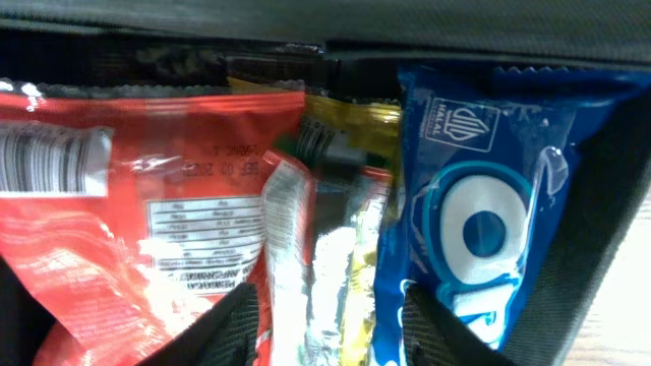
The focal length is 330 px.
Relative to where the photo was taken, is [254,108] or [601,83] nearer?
[601,83]

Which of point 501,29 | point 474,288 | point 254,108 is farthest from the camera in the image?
point 254,108

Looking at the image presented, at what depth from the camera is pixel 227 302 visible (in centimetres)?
7.8

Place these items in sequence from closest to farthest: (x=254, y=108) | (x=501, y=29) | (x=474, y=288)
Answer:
(x=501, y=29), (x=474, y=288), (x=254, y=108)

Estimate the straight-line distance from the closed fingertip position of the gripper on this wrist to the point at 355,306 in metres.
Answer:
0.017

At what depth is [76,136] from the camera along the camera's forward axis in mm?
92

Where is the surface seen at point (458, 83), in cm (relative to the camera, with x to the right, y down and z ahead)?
(3.0, -2.3, 7.7)

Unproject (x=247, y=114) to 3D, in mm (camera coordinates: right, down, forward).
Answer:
(-26, -22, 107)

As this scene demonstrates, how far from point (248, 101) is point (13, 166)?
66 mm

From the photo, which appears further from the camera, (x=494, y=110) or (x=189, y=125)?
(x=189, y=125)

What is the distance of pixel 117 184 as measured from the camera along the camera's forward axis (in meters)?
0.091

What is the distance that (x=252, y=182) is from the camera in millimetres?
102

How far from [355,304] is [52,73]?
0.473ft

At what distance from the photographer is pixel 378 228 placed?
3.78 inches

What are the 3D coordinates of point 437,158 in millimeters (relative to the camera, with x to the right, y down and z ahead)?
(26, -6, 79)

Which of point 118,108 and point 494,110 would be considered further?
point 118,108

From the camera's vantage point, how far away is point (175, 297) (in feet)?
0.337

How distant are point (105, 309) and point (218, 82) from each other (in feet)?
0.306

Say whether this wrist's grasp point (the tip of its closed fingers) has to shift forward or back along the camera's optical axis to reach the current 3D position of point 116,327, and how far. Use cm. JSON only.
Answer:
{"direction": "forward", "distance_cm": 2.5}

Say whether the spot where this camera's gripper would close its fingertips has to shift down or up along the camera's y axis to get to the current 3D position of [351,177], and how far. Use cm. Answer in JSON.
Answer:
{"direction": "up", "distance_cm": 3.5}

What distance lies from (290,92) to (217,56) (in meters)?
0.040

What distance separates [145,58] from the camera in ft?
0.414

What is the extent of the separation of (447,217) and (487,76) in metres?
0.033

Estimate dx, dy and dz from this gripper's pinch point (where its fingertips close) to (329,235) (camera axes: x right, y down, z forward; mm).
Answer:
(1, -19, 1)

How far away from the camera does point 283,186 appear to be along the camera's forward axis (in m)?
0.095

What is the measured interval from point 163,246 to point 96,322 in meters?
0.052

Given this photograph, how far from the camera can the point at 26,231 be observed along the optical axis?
96 millimetres
